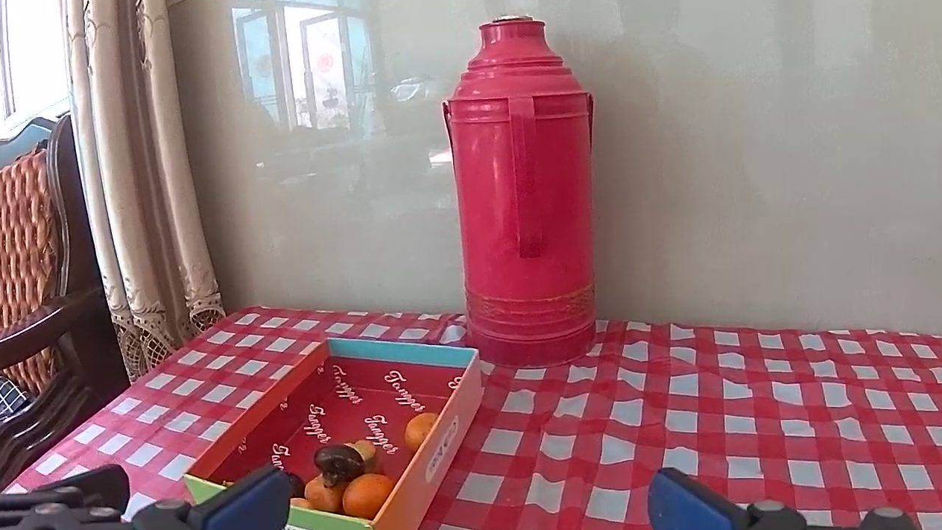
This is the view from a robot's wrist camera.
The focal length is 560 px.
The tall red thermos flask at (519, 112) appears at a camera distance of 17.7 inches.
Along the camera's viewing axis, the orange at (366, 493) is 14.8 inches out.
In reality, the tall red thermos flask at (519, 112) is 5.4 inches wide.
